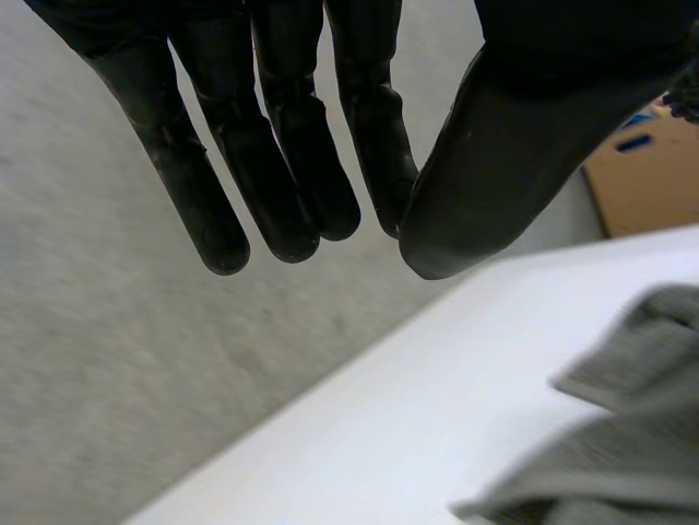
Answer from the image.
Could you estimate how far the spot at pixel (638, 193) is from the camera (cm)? ~128.5 cm
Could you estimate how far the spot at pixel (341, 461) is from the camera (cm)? ~53.6 cm
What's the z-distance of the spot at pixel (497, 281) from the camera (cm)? ~95.8 cm
